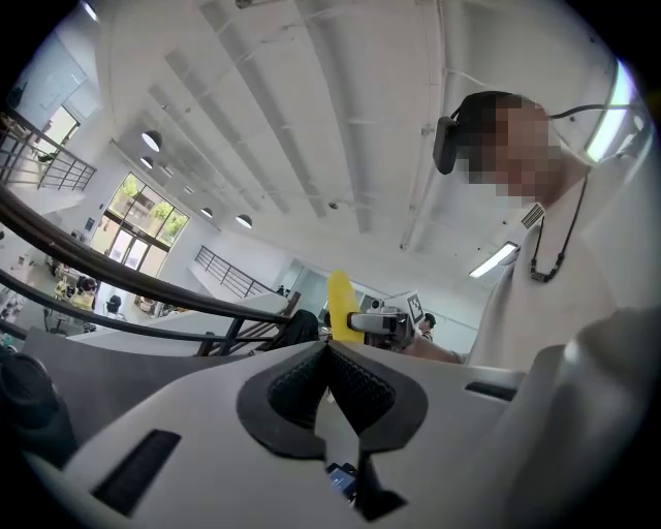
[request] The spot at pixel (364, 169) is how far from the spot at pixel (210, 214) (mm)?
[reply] approx. 5249 millimetres
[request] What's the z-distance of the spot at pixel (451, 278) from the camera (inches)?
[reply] approx. 121.0 inches
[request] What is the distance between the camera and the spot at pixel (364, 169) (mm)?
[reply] approx. 2387 millimetres
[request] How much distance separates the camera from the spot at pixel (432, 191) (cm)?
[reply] approx. 185.7 centimetres
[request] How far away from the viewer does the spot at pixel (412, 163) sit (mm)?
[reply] approx. 1829 millimetres
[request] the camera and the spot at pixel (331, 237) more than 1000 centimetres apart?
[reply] no
